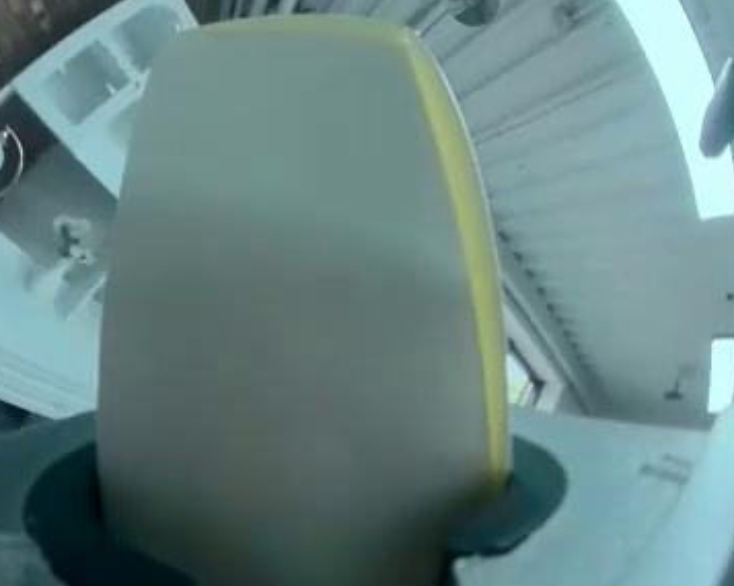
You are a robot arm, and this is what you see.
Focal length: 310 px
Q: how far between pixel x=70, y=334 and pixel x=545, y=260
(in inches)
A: Roughly 117.7 inches.
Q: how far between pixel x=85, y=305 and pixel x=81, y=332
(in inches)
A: Roughly 8.9 inches.
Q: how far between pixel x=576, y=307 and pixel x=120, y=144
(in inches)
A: Roughly 137.4 inches.
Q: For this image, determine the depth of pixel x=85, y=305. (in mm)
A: Roughly 1011 millimetres.
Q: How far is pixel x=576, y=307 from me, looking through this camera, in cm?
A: Roughly 273.1 centimetres.
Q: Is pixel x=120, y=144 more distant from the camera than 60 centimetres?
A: Yes.
